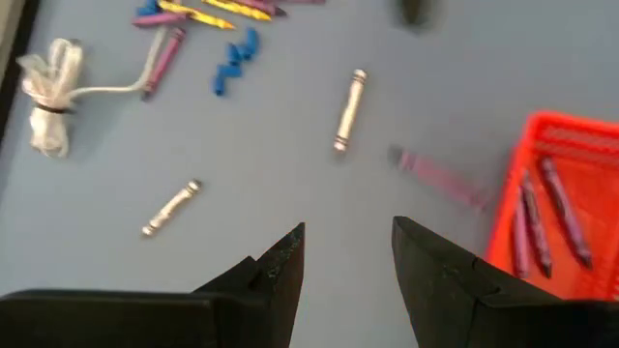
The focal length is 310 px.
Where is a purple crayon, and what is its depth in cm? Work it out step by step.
Location: (548, 169)
Edges: (543, 158), (589, 268)
Apparent size = √((589 − 543)² + (268 − 158)²) = 119 px
Real size ≈ 9.1 cm
Distance = focal length × real size ÷ apparent size = 310 × 9.1 ÷ 119 = 23.7 cm
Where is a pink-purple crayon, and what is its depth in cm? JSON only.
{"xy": [164, 18], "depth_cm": 34.1}
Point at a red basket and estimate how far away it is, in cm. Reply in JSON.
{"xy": [564, 136], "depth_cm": 22.7}
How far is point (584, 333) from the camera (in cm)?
3.7
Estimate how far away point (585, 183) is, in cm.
25.0
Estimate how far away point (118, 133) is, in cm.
35.2
